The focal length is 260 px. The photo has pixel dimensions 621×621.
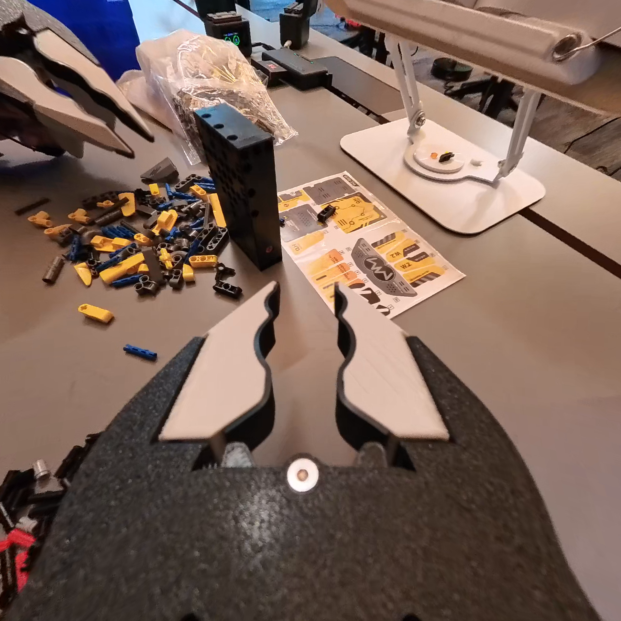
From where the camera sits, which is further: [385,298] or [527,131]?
[527,131]

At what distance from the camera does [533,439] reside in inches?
6.62

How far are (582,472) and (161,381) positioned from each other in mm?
239

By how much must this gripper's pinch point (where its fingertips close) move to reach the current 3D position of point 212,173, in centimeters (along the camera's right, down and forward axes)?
(-7.5, -9.0, 4.5)

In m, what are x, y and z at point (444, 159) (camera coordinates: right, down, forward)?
(0.164, -0.185, 0.319)

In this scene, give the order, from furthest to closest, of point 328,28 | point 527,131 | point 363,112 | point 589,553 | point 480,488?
point 328,28, point 363,112, point 527,131, point 589,553, point 480,488

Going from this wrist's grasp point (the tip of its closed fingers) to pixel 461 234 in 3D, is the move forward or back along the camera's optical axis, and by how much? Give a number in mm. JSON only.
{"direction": "forward", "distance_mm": 118}

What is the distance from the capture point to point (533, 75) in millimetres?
169

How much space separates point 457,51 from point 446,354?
22.5 cm

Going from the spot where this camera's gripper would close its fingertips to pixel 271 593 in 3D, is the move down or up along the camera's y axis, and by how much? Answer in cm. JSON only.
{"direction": "down", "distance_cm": 5.6}

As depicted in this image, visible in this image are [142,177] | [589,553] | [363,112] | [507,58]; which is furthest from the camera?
[363,112]

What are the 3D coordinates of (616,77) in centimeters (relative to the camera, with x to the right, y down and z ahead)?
(17.3, -13.2, 14.8)

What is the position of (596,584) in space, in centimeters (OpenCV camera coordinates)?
(14.5, 13.9, 13.2)

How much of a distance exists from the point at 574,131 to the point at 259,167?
3.05m

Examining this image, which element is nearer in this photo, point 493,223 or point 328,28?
point 493,223

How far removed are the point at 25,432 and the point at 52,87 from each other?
317 mm

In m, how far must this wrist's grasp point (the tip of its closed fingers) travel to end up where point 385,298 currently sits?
0.10

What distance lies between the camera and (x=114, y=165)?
1.015ft

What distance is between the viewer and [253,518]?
0.151ft

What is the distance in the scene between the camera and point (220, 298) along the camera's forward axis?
21.7 cm

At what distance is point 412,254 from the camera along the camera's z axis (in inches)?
9.94

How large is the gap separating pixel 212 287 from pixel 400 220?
0.20 meters

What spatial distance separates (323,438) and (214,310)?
12.6 centimetres

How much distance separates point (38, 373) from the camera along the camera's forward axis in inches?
6.98

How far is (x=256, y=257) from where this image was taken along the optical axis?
224mm

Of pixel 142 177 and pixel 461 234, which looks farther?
pixel 142 177

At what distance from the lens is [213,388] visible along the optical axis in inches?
2.95
